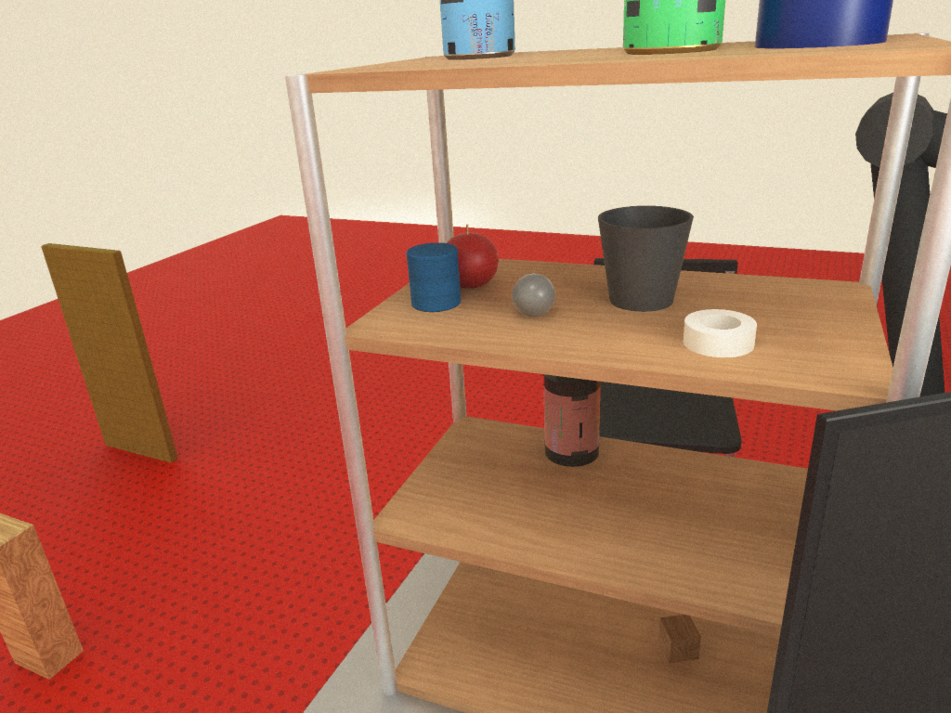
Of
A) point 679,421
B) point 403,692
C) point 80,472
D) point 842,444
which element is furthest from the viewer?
point 80,472

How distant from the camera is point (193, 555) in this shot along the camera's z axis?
232.8cm

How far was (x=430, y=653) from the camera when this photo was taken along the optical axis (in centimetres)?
86.5

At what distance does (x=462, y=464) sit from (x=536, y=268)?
0.245 meters

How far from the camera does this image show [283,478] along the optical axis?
270.5cm

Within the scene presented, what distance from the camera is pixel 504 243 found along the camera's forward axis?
17.806 ft

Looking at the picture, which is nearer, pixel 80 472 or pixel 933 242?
pixel 933 242

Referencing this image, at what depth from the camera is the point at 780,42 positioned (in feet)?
1.643

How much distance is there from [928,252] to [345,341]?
17.70 inches

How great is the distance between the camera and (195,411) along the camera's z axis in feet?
10.618

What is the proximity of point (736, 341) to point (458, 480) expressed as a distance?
373 millimetres

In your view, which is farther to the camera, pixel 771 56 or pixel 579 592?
pixel 579 592

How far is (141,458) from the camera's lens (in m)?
2.898

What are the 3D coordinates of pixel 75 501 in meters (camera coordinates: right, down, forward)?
(-1.490, 0.542, 2.644)

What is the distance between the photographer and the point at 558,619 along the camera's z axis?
0.901 metres

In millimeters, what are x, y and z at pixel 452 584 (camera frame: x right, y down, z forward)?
(-31, 311, 969)

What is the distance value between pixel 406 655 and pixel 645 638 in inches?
11.53
